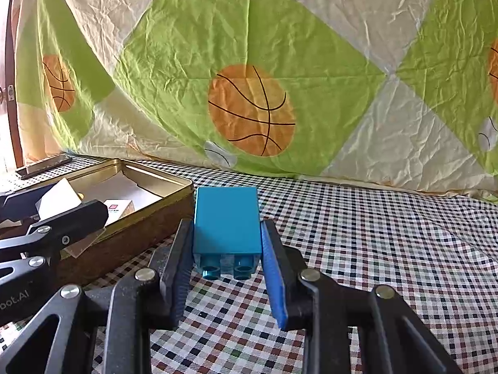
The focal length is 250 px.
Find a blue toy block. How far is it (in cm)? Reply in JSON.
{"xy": [227, 231], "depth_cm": 11.1}
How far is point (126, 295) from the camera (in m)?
0.063
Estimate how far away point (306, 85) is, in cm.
38.4
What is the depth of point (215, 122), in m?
0.450
